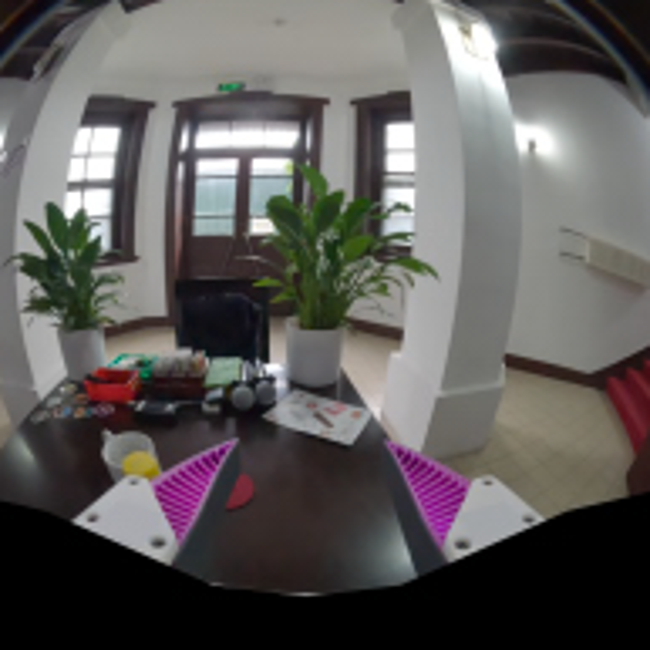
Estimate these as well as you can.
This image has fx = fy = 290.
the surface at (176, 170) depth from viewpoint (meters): 2.79
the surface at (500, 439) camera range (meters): 1.52
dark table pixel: (284, 493)
